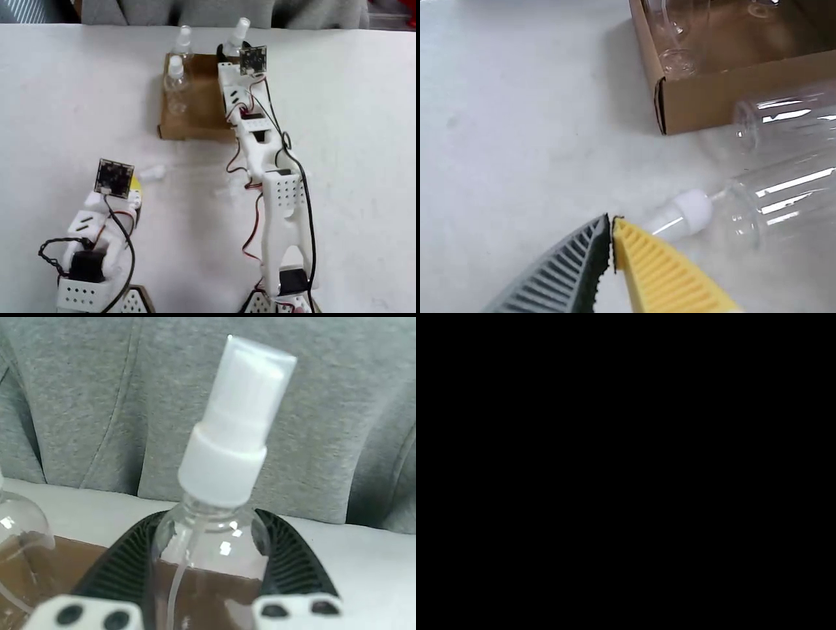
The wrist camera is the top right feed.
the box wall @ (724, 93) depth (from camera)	254 millimetres
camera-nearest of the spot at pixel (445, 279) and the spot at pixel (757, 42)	the spot at pixel (445, 279)
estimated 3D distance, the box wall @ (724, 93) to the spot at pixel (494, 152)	203 millimetres
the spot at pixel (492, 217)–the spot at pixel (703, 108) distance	186 millimetres
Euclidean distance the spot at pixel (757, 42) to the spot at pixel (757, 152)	155 millimetres
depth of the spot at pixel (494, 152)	295 millimetres
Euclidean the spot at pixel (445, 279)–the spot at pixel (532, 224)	69 millimetres
